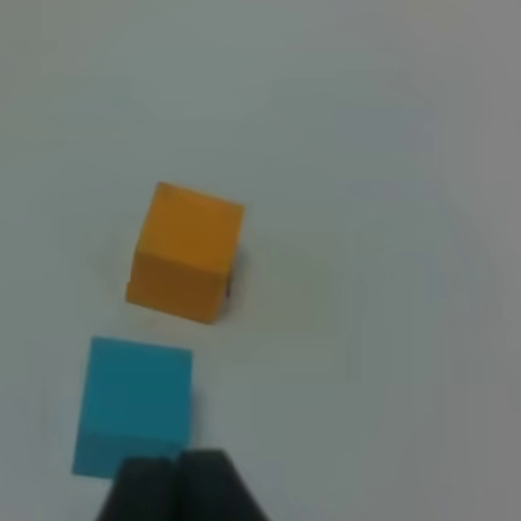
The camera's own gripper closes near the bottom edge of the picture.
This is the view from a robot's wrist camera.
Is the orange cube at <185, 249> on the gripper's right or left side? Right.
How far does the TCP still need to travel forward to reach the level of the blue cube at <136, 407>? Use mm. 207 millimeters.
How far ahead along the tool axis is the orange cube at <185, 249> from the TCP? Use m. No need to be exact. 0.27 meters.
